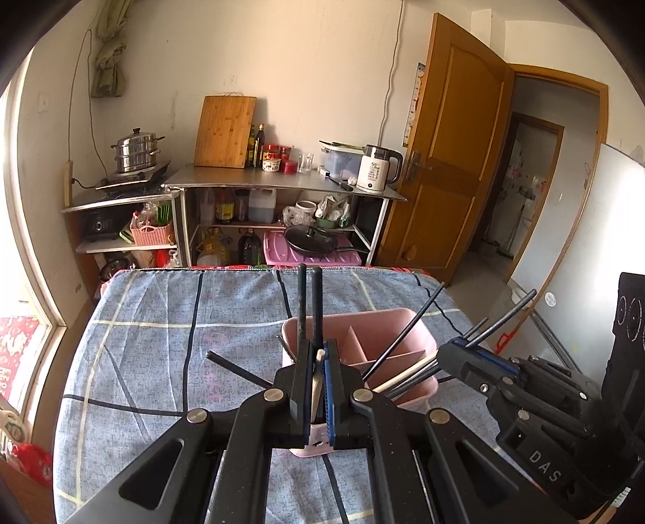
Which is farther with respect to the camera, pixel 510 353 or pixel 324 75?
pixel 324 75

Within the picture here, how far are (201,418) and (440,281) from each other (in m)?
2.069

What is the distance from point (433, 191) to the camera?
4.412 feet

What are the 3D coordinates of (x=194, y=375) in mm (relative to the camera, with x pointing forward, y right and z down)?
(290, -171, 127)

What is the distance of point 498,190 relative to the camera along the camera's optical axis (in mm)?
2455

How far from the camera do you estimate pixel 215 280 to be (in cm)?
45.7

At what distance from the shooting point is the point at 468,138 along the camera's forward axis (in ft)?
3.758

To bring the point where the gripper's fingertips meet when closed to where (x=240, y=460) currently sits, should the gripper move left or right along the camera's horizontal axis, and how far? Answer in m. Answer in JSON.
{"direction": "left", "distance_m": 0.021}

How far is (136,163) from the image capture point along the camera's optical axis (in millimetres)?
868

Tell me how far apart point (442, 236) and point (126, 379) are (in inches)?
71.50

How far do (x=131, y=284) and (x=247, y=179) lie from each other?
850 mm

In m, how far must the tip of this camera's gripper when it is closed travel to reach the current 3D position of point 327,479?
0.205

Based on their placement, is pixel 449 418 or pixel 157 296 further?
pixel 157 296

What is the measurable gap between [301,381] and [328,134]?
5.163 ft

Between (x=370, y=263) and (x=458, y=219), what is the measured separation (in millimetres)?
773

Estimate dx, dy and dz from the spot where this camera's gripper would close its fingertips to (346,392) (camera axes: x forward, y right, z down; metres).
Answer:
(-0.047, 0.010, 0.005)

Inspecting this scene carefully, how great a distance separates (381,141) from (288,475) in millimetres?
1743

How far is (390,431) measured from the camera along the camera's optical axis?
0.203ft

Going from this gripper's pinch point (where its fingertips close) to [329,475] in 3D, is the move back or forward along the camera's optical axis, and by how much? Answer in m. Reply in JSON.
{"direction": "forward", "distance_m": 0.089}

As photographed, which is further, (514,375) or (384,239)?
(384,239)

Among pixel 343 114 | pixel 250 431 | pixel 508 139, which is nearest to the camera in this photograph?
pixel 250 431

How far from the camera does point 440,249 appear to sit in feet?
5.429

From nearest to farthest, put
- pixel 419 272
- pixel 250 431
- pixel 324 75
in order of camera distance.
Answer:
pixel 250 431
pixel 419 272
pixel 324 75

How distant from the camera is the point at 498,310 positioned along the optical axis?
72.82 inches

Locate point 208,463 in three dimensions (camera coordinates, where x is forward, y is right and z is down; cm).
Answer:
(5.6, -3.4, 5.6)

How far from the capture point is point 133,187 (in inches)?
33.12

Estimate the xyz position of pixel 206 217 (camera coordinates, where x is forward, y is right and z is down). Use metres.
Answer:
(1.313, -0.666, -0.380)
